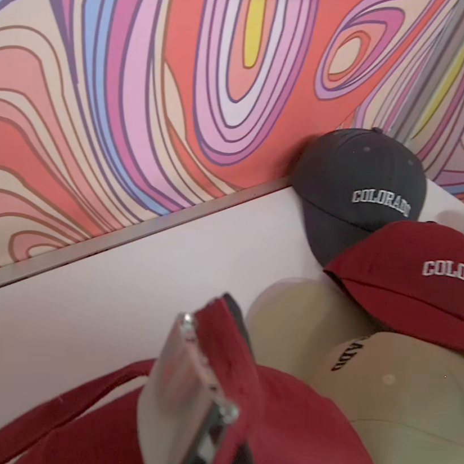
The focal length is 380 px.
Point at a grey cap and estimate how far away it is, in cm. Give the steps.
Location: (356, 185)
Edge pixels: (301, 211), (414, 154)
Apparent size = sqrt((414 - 301)^2 + (211 - 154)^2) = 127 px
Real size ≈ 16.9 cm
Depth = focal length * real size / apparent size = 380 * 16.9 / 127 = 50.6 cm
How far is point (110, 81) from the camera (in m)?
0.38
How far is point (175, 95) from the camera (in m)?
0.43
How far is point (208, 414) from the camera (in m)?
0.07
